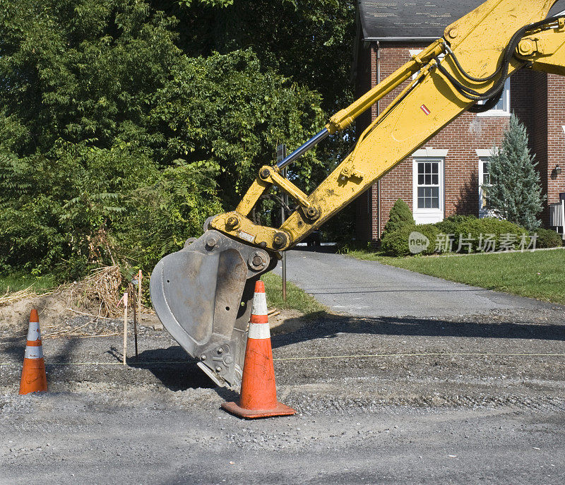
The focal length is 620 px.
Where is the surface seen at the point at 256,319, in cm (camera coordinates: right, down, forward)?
(-21, 61, 496)

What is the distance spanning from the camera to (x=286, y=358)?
674 centimetres

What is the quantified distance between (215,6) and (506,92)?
11085 millimetres

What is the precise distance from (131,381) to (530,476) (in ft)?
12.0

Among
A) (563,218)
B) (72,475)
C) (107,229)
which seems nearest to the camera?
(72,475)

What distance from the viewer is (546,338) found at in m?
7.71

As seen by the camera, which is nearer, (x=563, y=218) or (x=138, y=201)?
(x=138, y=201)

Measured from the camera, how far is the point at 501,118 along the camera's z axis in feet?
76.1

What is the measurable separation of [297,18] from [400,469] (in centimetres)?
2607

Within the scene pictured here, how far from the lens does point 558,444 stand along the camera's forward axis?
13.1ft

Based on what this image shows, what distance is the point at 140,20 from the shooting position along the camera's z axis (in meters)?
18.5

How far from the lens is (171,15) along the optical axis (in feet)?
73.8

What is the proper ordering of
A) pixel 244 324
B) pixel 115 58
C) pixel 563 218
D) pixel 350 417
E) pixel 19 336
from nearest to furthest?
pixel 350 417, pixel 244 324, pixel 19 336, pixel 115 58, pixel 563 218

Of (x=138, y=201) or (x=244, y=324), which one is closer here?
(x=244, y=324)

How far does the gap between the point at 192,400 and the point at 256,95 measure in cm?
1633

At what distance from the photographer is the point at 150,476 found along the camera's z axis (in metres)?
3.53

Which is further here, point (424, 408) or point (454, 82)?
point (454, 82)

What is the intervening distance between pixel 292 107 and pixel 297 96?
108cm

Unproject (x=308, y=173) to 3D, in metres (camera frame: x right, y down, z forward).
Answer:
(0.89, -2.39, 21.44)

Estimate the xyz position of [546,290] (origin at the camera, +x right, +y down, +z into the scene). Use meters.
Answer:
(5.07, 0.92, 11.91)

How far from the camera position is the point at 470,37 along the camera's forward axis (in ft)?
19.3

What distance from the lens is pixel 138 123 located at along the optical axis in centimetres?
1842

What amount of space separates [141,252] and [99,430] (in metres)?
6.34
